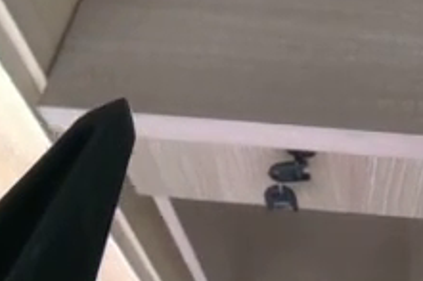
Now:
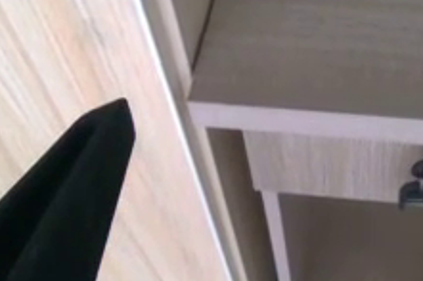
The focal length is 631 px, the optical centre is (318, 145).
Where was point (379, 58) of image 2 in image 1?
[234, 61]
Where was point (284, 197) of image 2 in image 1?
[176, 202]
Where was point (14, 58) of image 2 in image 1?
out of view
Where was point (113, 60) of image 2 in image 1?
out of view
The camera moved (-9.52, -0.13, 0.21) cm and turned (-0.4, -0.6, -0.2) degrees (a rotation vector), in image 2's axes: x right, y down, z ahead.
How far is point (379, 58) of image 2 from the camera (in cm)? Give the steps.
Match in image 1: (234, 61)
Lens distortion: small
Corrected for the turn = (234, 61) rotated by (0.4, 0.6, 0.2) degrees = (241, 56)
Parallax in x = 241 − 379 = -138 px
Pixels from centre = 241 − 318 = -77 px
Depth = (focal length × move right − pixels from centre × move ahead) / parallax = (631 × (-9.52) − (-77) × 0.21) / (-138) = (-6007.12 − (-16.17)) / (-138) = -5990.95 / (-138) = 43.4 cm
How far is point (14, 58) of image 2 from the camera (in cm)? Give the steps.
Match in image 1: out of view, so can't triangulate
Estimated depth ≈ 39.8 cm
